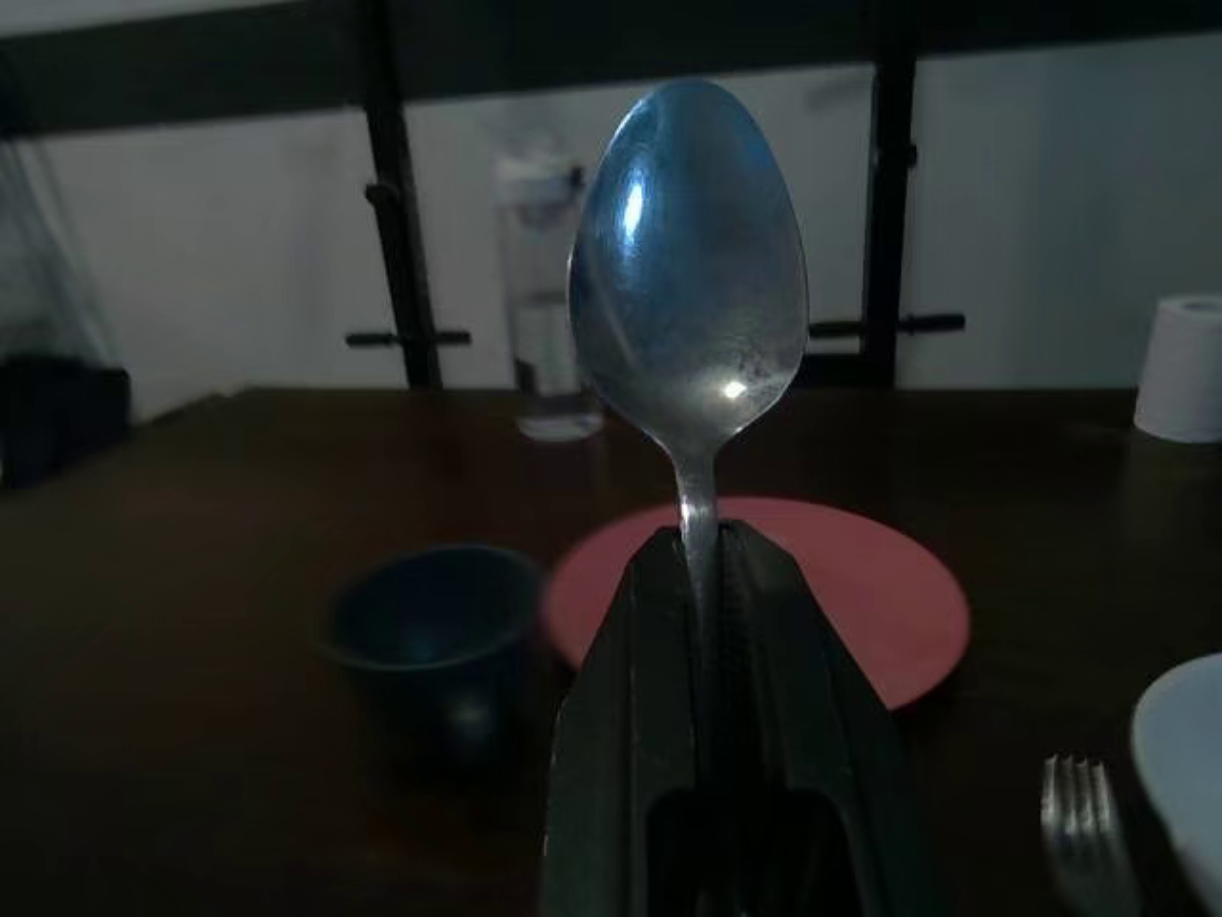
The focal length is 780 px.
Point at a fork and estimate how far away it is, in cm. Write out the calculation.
Position in the image: (1085, 833)
Edges: (1044, 849), (1123, 828)
Size in the image = √((1123 − 1044)² + (849 − 828)²) = 82 px
Actual size ≈ 2.9 cm
Depth = focal length × actual size / size in the image = 780 × 2.9 / 82 = 27.6 cm
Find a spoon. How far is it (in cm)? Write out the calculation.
Position in the image: (688, 289)
Edges: (589, 378), (791, 378)
Size in the image = 791 − 589 = 202 px
Actual size ≈ 3.4 cm
Depth = focal length × actual size / size in the image = 780 × 3.4 / 202 = 13.1 cm
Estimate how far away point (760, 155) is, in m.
0.134
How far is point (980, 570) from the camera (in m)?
0.448
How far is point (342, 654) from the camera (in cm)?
31.8
